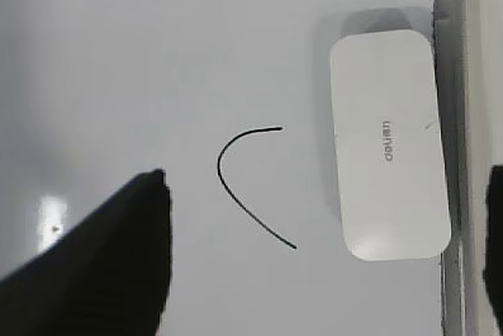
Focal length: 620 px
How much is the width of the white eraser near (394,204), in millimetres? Approximately 64 millimetres
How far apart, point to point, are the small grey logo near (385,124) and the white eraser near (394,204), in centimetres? Approximately 5 centimetres
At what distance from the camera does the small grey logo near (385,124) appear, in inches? Approximately 15 inches
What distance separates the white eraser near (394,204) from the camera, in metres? Approximately 0.37 metres
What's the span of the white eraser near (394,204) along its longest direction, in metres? Approximately 0.14 metres
